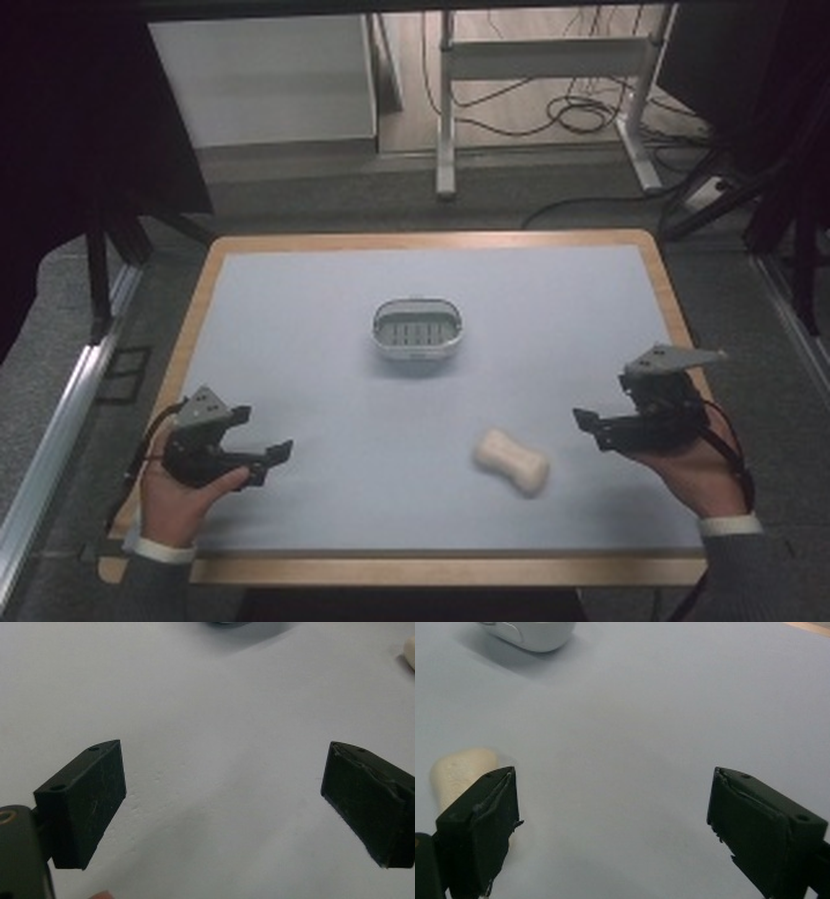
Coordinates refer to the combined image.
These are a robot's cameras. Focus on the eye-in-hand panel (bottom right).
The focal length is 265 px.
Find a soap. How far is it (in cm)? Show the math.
Location: (461, 772)
Edge pixels: (433, 791), (488, 748)
Size in pixels = √((488 - 433)² + (791 - 748)²) = 70 px
Physical size ≈ 4.9 cm
Distance from the camera = focal length × physical size / size in pixels = 265 × 4.9 / 70 = 18.6 cm
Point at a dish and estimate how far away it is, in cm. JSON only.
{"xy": [531, 634], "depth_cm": 26.1}
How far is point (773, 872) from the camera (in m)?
0.07
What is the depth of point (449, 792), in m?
0.18
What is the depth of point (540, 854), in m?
0.19
